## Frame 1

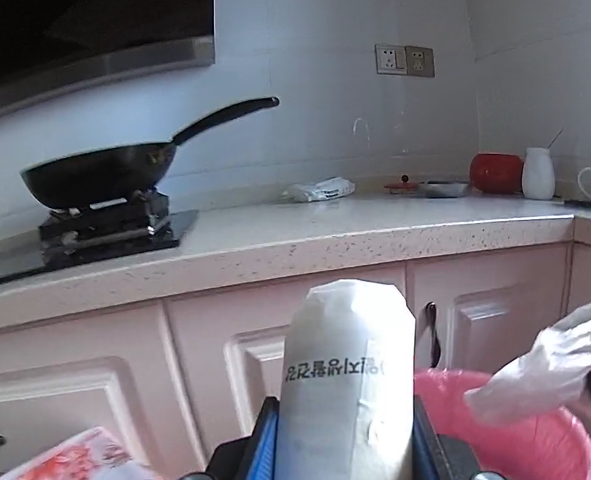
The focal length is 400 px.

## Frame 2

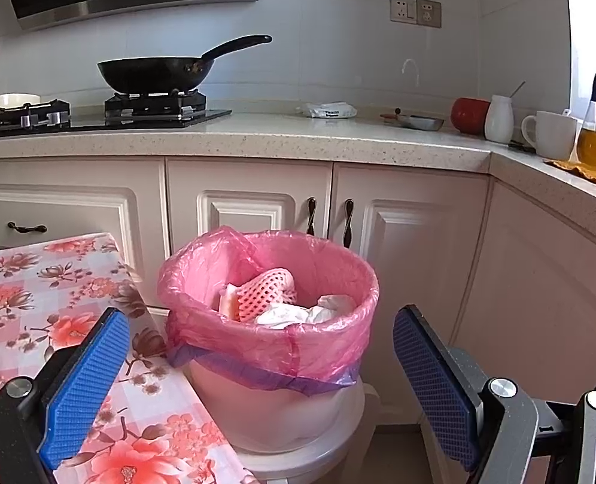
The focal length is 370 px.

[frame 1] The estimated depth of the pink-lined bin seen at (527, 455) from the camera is 30 cm.
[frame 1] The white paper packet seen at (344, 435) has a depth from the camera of 9 cm.
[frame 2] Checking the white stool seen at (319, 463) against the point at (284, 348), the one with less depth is the point at (284, 348).
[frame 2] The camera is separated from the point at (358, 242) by 67 cm.
